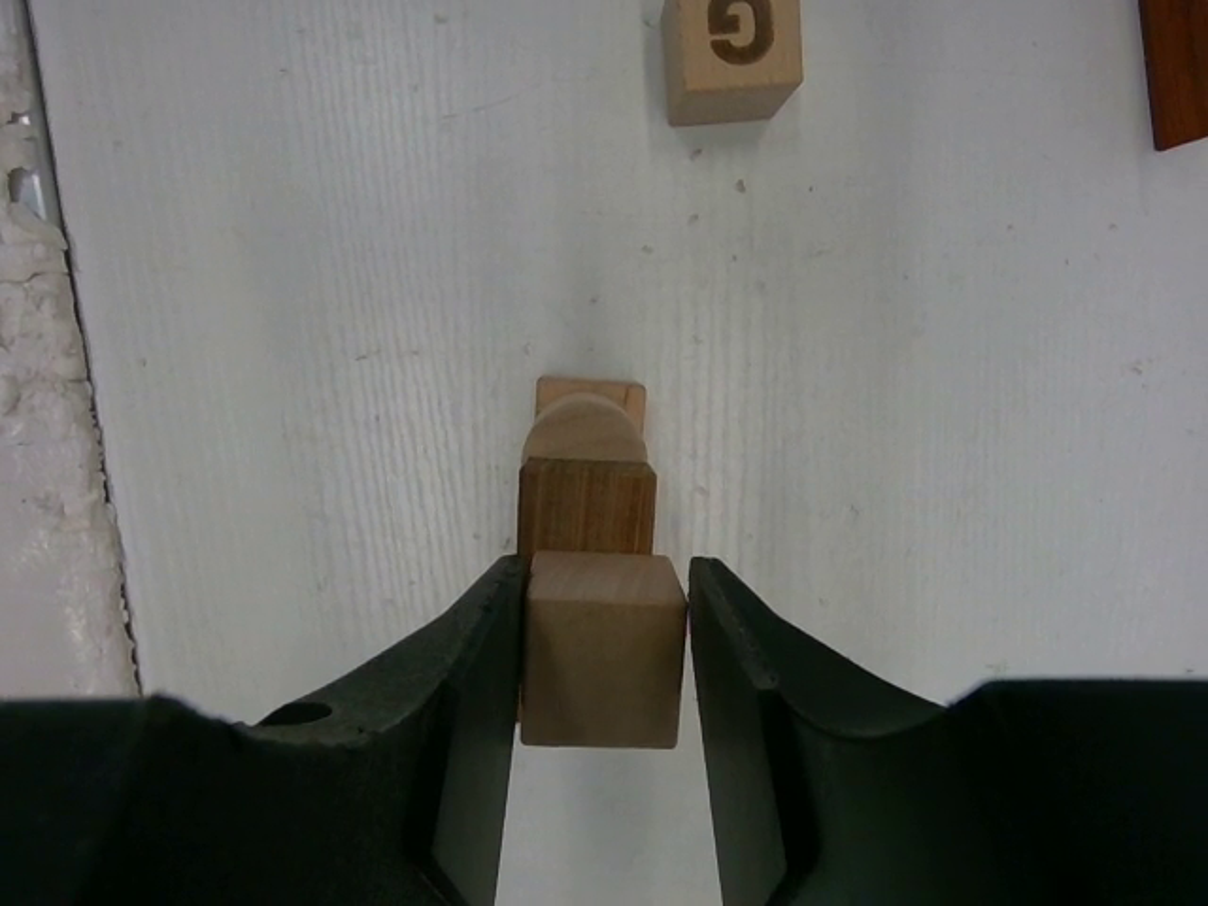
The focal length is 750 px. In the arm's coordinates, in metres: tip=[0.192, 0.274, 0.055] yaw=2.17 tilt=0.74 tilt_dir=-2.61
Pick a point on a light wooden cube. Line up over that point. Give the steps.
Light wooden cube: pixel (604, 648)
Where the gripper would land: (612, 553)
Gap right in the picture ≈ -0.003 m
Gap up in the picture ≈ -0.011 m
Picture right, in the arm's axes = (cos(yaw), sin(yaw)) = (cos(2.17), sin(2.17)) = (-0.564, 0.826)
Picture up, in the arm's axes = (-sin(yaw), cos(yaw)) = (-0.826, -0.564)
Move = gap right × picture right + gap up × picture up = -0.003 × (-0.564, 0.826) + (-0.011) × (-0.826, -0.564) = (0.011, 0.004) m
New position = tip + move = (0.192, 0.274) + (0.011, 0.004) = (0.203, 0.278) m
Distance to move = √(0.011² + 0.004²) = 0.012 m
Lined up before moving (within 0.02 m)? 0.012 < 0.02, so yes
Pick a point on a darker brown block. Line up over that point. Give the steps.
Darker brown block: pixel (587, 508)
Where the gripper would land: (612, 553)
Gap right in the picture ≈ -0.005 m
Gap up in the picture ≈ 0.007 m
Picture right, in the arm's axes = (cos(yaw), sin(yaw)) = (cos(2.17), sin(2.17)) = (-0.564, 0.826)
Picture up, in the arm's axes = (-sin(yaw), cos(yaw)) = (-0.826, -0.564)
Move = gap right × picture right + gap up × picture up = -0.005 × (-0.564, 0.826) + 0.007 × (-0.826, -0.564) = (-0.003, -0.008) m
New position = tip + move = (0.192, 0.274) + (-0.003, -0.008) = (0.189, 0.266) m
Distance to move = √((-0.003)² + (-0.008)²) = 0.009 m
Lined up before moving (within 0.02 m)? 0.009 < 0.02, so yes
